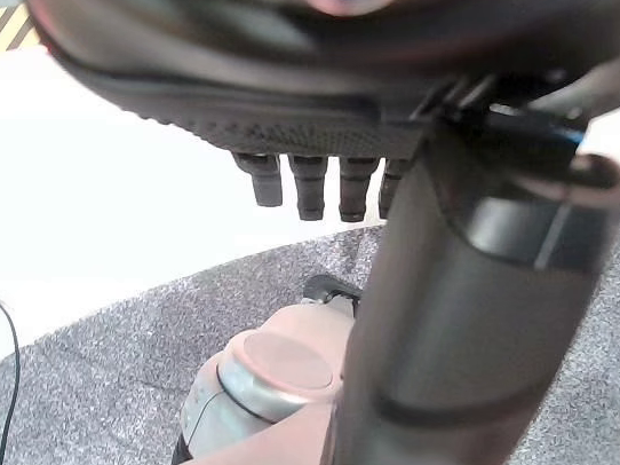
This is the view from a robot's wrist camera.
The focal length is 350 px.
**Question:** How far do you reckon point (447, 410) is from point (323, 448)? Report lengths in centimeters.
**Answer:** 8.4 cm

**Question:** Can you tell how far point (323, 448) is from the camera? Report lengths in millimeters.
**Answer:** 130 mm

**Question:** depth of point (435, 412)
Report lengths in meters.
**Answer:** 0.066 m

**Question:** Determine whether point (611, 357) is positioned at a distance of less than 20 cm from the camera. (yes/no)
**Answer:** No

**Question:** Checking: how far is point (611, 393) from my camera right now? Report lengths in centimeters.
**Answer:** 49.2 cm

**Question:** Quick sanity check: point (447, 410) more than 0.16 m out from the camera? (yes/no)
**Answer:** No

